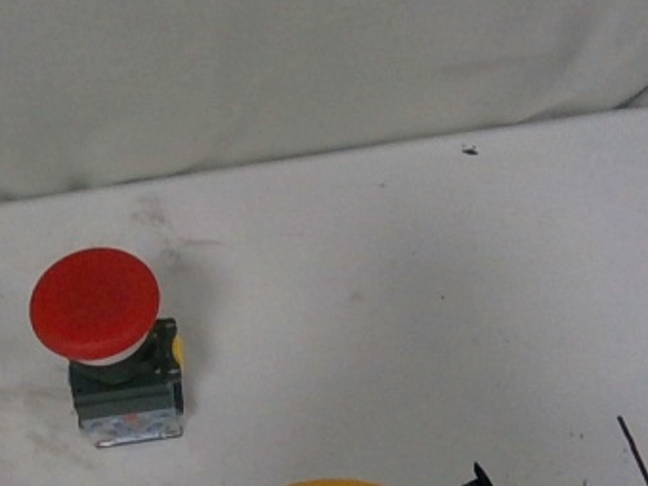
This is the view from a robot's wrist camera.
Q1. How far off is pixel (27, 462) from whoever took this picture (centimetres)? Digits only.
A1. 25.9

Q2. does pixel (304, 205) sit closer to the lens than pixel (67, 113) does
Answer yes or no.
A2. no

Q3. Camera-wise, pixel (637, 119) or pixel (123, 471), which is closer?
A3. pixel (123, 471)

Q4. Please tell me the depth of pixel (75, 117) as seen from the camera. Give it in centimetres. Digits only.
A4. 28.6

